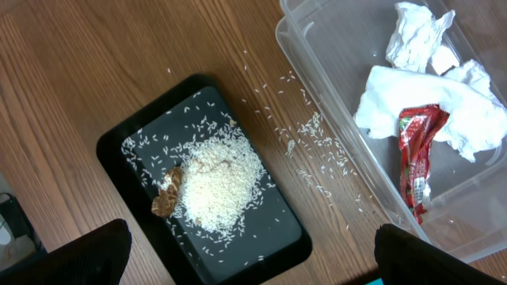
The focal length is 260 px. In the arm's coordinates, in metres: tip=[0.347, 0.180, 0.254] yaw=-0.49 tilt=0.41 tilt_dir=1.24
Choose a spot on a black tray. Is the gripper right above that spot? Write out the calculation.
Black tray: pixel (280, 242)
Where the gripper would land: (266, 158)
Offset right in the image ≈ 0.021 m
Offset up in the image ≈ -0.118 m
Image right, in the arm's axes = (cos(yaw), sin(yaw)) = (cos(-0.49), sin(-0.49)) = (0.882, -0.471)
Image up, in the arm's axes = (-sin(yaw), cos(yaw)) = (0.471, 0.882)
Move = offset right * image right + offset up * image up = 0.021 * (0.882, -0.471) + (-0.118) * (0.471, 0.882) = (-0.037, -0.114) m
Goal = tip + move = (0.347, 0.180) + (-0.037, -0.114) = (0.310, 0.066) m
Length of the move = sqrt((-0.037)^2 + (-0.114)^2) = 0.120 m
Lined up (within 0.02 m)? 0.120 >= 0.02, so no
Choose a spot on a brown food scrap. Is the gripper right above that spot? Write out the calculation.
Brown food scrap: pixel (166, 200)
Where the gripper would land: (266, 158)
Offset right in the image ≈ -0.135 m
Offset up in the image ≈ -0.057 m
Image right, in the arm's axes = (cos(yaw), sin(yaw)) = (cos(-0.49), sin(-0.49)) = (0.882, -0.471)
Image up, in the arm's axes = (-sin(yaw), cos(yaw)) = (0.471, 0.882)
Move = offset right * image right + offset up * image up = -0.135 * (0.882, -0.471) + (-0.057) * (0.471, 0.882) = (-0.146, 0.013) m
Goal = tip + move = (0.347, 0.180) + (-0.146, 0.013) = (0.201, 0.193) m
Length of the move = sqrt((-0.146)^2 + 0.013^2) = 0.147 m
Lined up (within 0.02 m)? 0.147 >= 0.02, so no
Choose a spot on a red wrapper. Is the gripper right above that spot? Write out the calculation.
Red wrapper: pixel (423, 119)
Where the gripper would land: (266, 158)
Offset right in the image ≈ 0.182 m
Offset up in the image ≈ 0.053 m
Image right, in the arm's axes = (cos(yaw), sin(yaw)) = (cos(-0.49), sin(-0.49)) = (0.882, -0.471)
Image up, in the arm's axes = (-sin(yaw), cos(yaw)) = (0.471, 0.882)
Move = offset right * image right + offset up * image up = 0.182 * (0.882, -0.471) + 0.053 * (0.471, 0.882) = (0.185, -0.039) m
Goal = tip + move = (0.347, 0.180) + (0.185, -0.039) = (0.532, 0.141) m
Length of the move = sqrt(0.185^2 + (-0.039)^2) = 0.189 m
Lined up (within 0.02 m)? 0.189 >= 0.02, so no
